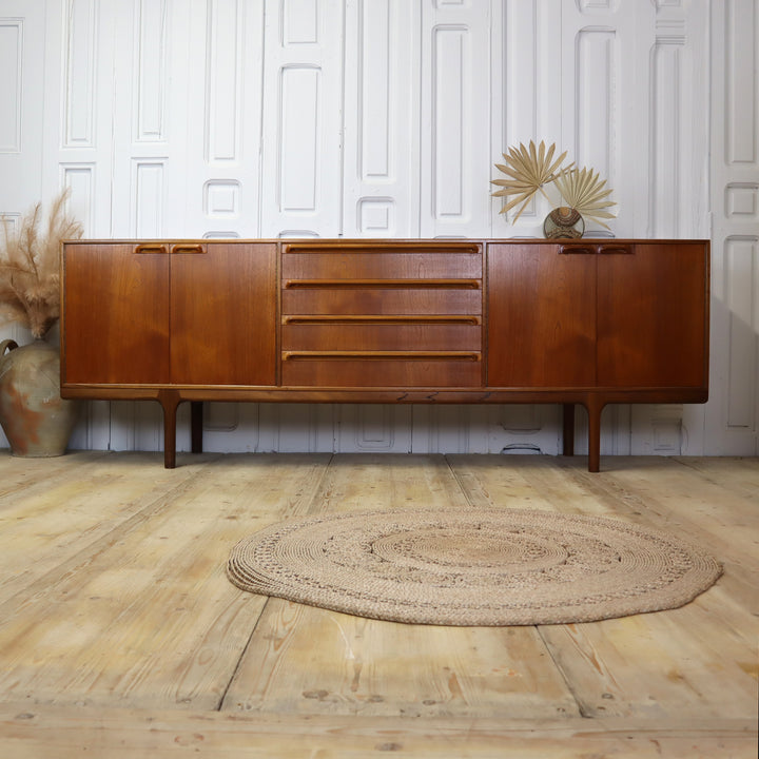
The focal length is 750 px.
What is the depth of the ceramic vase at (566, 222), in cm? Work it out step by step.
Edges: (543, 223), (584, 223)
Real span ≈ 15.0 cm
Span in the image = 584 − 543 = 41 px
Distance from the camera = focal length × real span ÷ span in the image = 750 × 15.0 ÷ 41 = 274.4 cm
